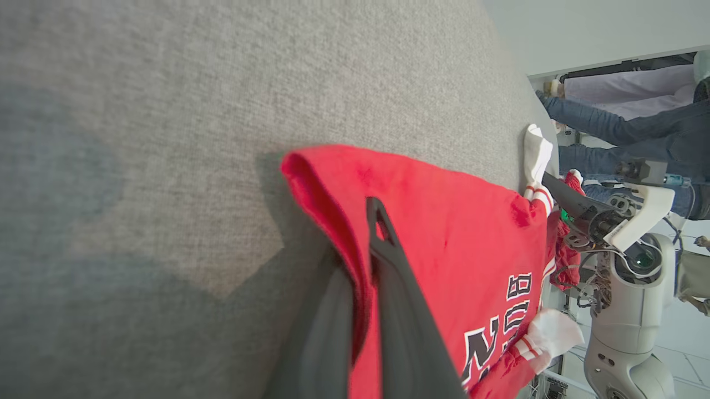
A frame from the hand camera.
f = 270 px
How far does point (264, 231) sit from point (239, 190) (m)? Reply in plain English. Point (239, 190) and point (264, 231) sit about 0.013 m from each other.
If you measured from the camera, would point (353, 129) or point (239, 190) be closer? Reply in plain English. When point (353, 129) and point (239, 190) are compared by distance to the camera, the closer is point (239, 190).
Between point (649, 349) and point (145, 277), what's the distance (m)? Reply in plain English. As the crow flies, point (649, 349) to point (145, 277) is 0.466 m.
Report the depth difference of point (511, 16) with respect to point (264, 231). (in m) Reply in plain English. The depth of point (511, 16) minus the depth of point (264, 231) comes out to 0.482 m.
what's the real distance point (395, 158) to point (353, 129)
(in m) Reply in plain English. Going straight from point (395, 158) to point (353, 129) covers 0.023 m.
How much larger is the depth of point (395, 158) than that of point (145, 277) (m)? Reply in plain English. Along the depth axis, point (395, 158) lies beyond point (145, 277) by 0.054 m.
